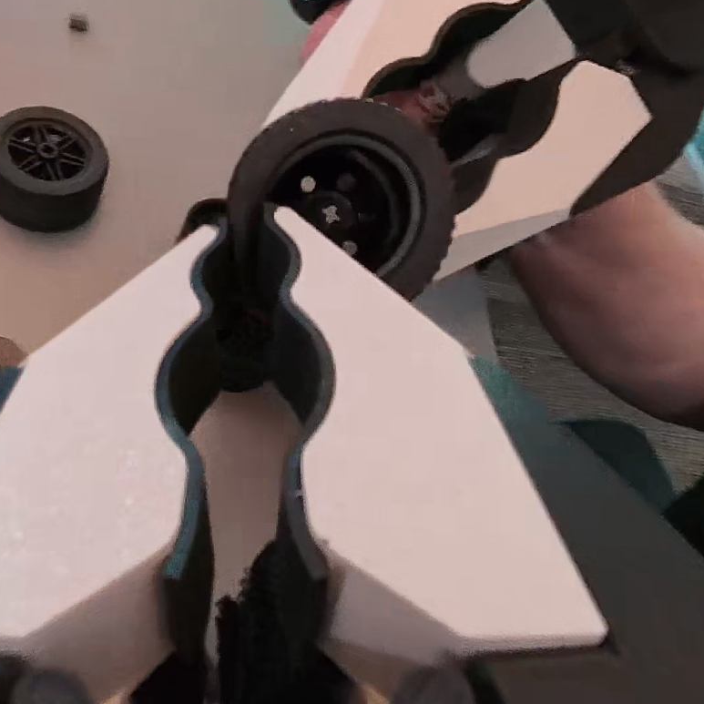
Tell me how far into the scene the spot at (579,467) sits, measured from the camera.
85 millimetres
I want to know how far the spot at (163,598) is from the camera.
70 millimetres
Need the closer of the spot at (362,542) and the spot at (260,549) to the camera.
the spot at (362,542)
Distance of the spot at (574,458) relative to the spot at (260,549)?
168 millimetres
